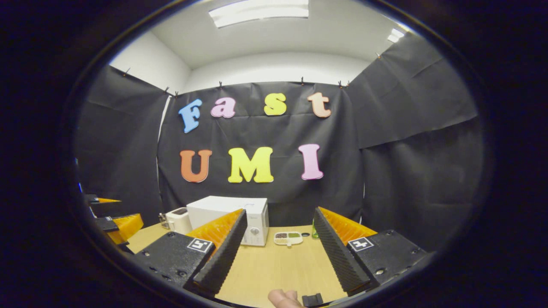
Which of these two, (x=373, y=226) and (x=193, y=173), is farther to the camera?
(x=193, y=173)

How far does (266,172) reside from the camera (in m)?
1.02

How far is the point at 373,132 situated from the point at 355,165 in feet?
1.11

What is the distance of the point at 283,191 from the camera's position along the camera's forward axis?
0.98 m

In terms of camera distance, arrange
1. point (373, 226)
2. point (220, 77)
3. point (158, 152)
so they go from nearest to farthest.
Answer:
1. point (373, 226)
2. point (158, 152)
3. point (220, 77)

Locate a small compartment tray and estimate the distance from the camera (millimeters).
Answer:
[288, 238], 679 millimeters

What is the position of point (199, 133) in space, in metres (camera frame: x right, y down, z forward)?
(-0.668, -0.233, 1.057)

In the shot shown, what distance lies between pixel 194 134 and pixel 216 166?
40.7 centimetres

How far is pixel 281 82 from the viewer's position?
1.16 metres

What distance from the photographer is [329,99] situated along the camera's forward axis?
110.6 cm

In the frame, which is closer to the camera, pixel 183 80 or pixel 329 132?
pixel 329 132

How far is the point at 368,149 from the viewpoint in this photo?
0.88 meters

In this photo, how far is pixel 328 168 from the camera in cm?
100.2

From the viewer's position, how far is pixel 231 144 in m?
1.06

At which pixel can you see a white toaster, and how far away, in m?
(179, 220), 0.545 m

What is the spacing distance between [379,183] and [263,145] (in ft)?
3.11

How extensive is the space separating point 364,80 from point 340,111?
1.437ft

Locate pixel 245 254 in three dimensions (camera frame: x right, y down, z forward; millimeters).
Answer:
(-148, 547, 502)

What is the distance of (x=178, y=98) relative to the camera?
1064 millimetres
